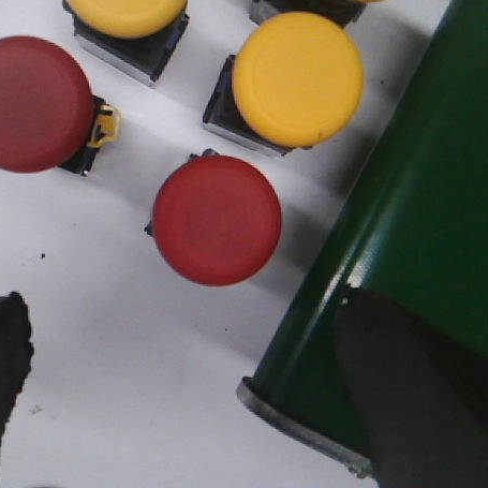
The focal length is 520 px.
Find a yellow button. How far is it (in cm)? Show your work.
Location: (129, 5)
Edge pixels: (70, 5), (185, 5)
Size in the image = 185 - 70 = 115 px
Physical size ≈ 3.3 cm
Distance from the camera = focal length * physical size / size in the image = 520 * 3.3 / 115 = 14.9 cm
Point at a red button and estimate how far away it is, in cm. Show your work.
Location: (24, 106)
Edge pixels: (2, 40), (44, 168)
Size in the image = sqrt((44 - 2)^2 + (168 - 40)^2) = 135 px
Physical size ≈ 3.7 cm
Distance from the camera = focal length * physical size / size in the image = 520 * 3.7 / 135 = 14.3 cm
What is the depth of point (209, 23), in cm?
22.4
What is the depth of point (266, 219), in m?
0.153
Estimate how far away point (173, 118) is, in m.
0.225
